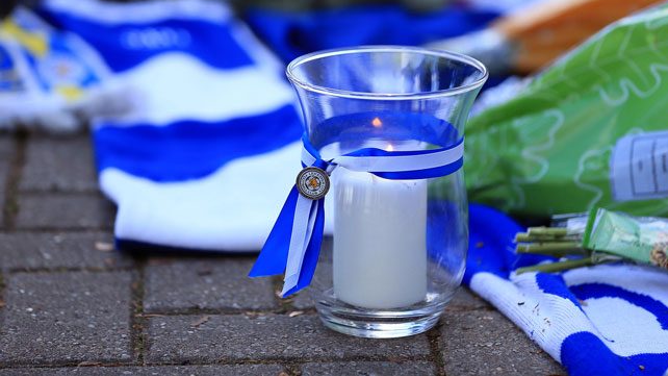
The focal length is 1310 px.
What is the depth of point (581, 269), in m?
1.025
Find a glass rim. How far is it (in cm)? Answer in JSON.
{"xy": [386, 49], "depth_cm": 96.4}
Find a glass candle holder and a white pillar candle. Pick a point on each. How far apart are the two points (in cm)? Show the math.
Glass candle holder: pixel (380, 212), depth ~ 89.2 cm
White pillar candle: pixel (379, 240), depth ~ 89.6 cm
Offset across the image ~ 1.9 cm
Depth offset = 89.6 - 89.2 = 0.4 cm
Distance = sqrt(offset across the image**2 + depth offset**2) = sqrt(1.9**2 + 0.4**2) = 1.9 cm
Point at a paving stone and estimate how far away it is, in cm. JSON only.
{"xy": [265, 340], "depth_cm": 93.3}
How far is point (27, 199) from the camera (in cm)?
118.7
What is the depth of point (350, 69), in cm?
96.3
